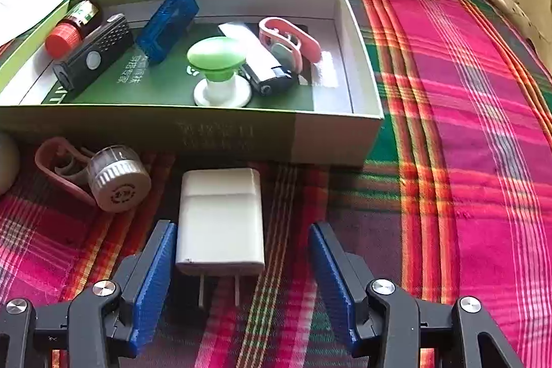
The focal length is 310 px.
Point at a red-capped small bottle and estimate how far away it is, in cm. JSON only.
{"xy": [68, 33], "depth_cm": 20.9}
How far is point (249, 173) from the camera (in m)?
0.12
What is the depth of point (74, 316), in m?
0.06
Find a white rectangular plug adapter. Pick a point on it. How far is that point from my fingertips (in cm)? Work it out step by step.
Where the fingertips would meet: pixel (242, 235), depth: about 12.9 cm
White rectangular plug adapter: pixel (220, 219), depth: about 11.3 cm
Ahead = object depth - fingertip depth = 11.3 - 12.9 = -1.6 cm
Right of the fingertips: about -0.8 cm
Down from the fingertips: about -1.1 cm
Total distance = sqrt(ahead^2 + right^2 + down^2) = sqrt((-1.6)^2 + (-0.8)^2 + (-1.1)^2) = 2.1 cm
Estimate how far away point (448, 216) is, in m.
0.12
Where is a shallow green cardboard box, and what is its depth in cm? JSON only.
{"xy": [166, 129], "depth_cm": 13.9}
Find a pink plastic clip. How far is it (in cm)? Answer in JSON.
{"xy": [61, 164], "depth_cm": 14.4}
